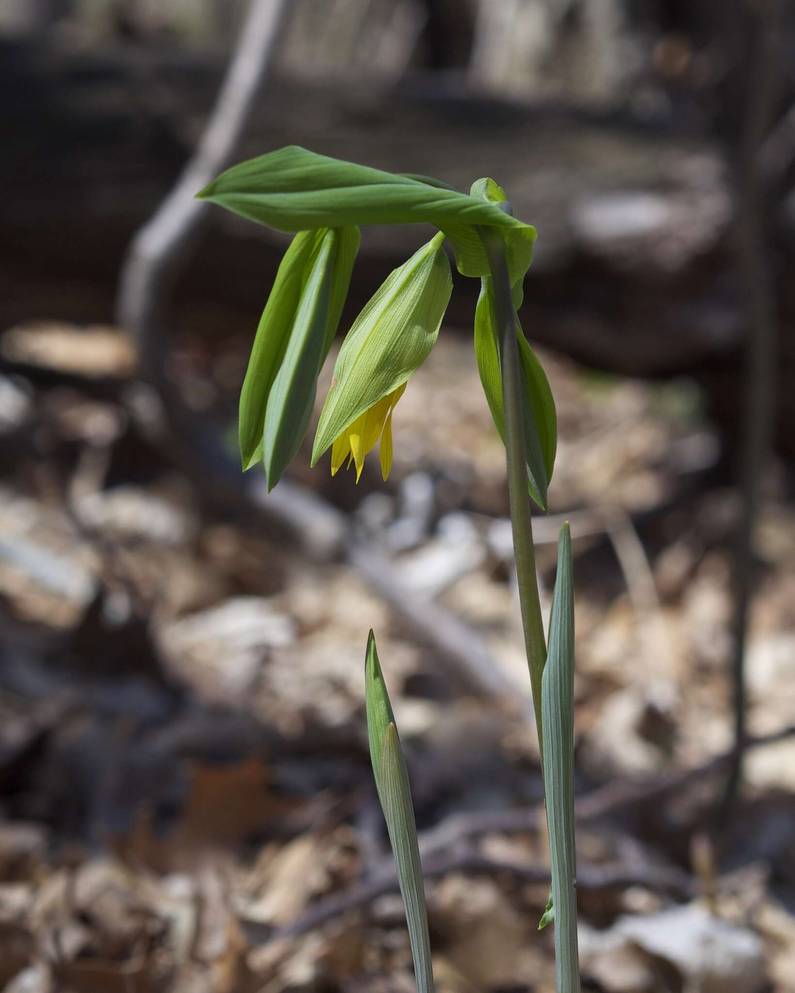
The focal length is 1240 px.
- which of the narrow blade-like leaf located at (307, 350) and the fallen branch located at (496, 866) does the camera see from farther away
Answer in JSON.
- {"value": "fallen branch"}
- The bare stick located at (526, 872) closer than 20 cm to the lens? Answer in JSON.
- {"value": false}
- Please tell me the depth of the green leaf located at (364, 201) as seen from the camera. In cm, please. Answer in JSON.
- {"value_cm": 25.9}
